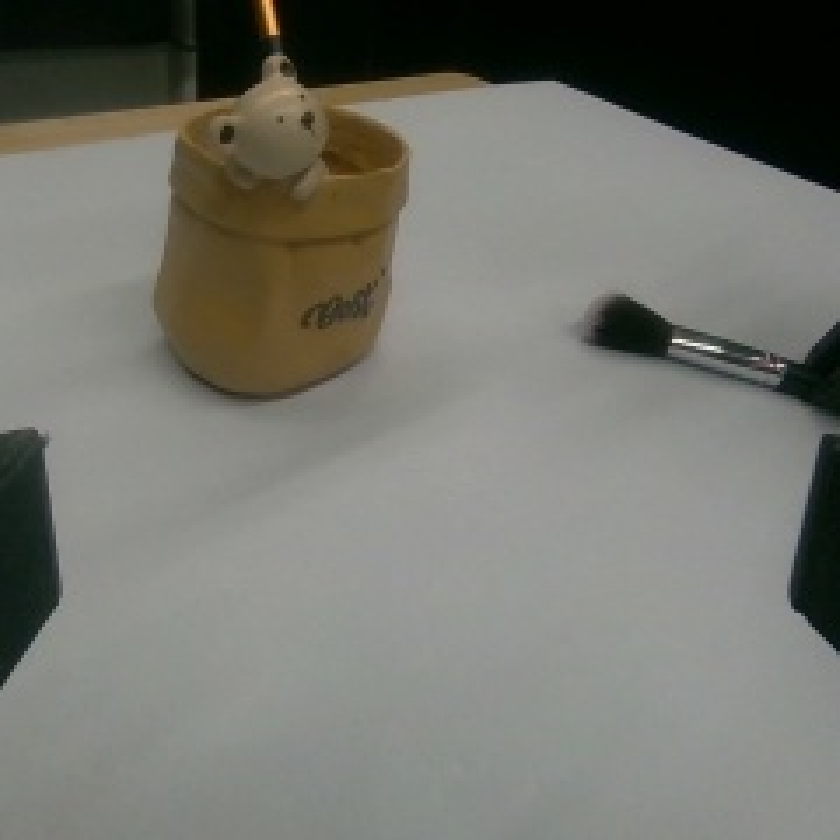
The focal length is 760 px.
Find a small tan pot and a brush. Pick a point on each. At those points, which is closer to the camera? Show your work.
Small tan pot: pixel (274, 271), depth: about 23.1 cm
Brush: pixel (624, 327), depth: about 31.3 cm
Depths: 23.1 < 31.3
Closer: small tan pot
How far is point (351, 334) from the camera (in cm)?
26.4
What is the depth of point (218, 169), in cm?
21.7
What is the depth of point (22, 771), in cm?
15.6
